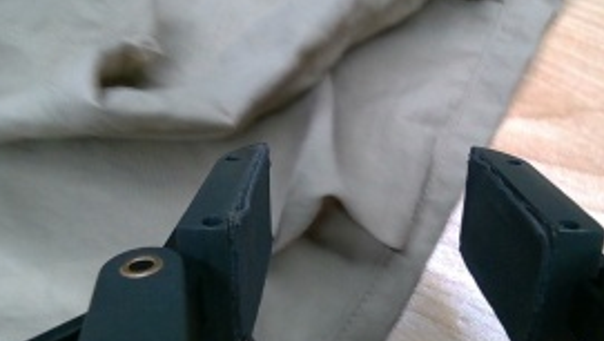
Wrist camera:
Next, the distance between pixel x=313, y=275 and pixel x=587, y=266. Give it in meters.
0.058 m

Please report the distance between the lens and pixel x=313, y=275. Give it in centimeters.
11.0 cm

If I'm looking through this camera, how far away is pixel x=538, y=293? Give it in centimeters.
7.0 cm

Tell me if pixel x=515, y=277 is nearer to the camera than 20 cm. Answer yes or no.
Yes

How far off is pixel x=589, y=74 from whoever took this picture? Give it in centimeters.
15.0 cm

